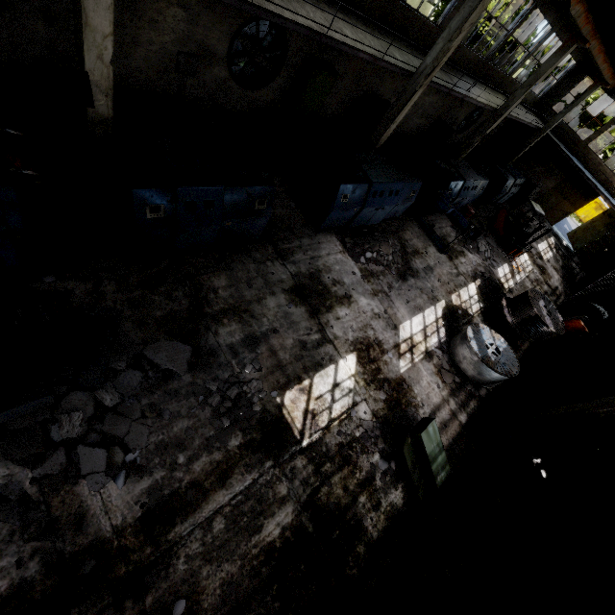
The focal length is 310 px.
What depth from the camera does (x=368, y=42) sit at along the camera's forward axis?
968 centimetres

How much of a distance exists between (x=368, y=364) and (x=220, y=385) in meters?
4.21

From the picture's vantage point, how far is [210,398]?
6133 mm

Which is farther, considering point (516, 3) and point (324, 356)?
point (516, 3)

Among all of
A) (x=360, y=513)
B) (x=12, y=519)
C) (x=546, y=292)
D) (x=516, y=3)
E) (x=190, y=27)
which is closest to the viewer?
(x=12, y=519)

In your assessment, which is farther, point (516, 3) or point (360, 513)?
point (516, 3)

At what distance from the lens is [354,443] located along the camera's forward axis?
7.27m

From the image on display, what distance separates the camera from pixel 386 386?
28.1ft

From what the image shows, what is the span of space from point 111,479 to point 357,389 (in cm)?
549

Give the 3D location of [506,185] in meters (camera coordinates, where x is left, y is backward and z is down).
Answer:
(-13.13, -20.25, -8.01)

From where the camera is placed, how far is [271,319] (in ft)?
25.7

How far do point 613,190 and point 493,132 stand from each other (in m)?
9.95

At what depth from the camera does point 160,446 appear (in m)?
5.39

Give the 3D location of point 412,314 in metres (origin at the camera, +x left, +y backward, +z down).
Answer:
(-3.71, -10.84, 0.25)

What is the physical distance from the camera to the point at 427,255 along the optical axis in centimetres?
1344

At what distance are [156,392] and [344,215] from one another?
791 centimetres

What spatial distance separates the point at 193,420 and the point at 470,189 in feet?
56.1

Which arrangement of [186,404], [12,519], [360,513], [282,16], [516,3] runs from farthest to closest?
[516,3]
[282,16]
[360,513]
[186,404]
[12,519]

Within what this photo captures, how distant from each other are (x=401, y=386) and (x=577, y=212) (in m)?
41.4

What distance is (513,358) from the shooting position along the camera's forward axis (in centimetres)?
1041

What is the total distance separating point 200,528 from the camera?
5.12m

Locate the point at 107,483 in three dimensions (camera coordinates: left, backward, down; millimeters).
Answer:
(3138, -4816, 2762)

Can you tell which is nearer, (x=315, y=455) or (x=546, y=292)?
(x=315, y=455)
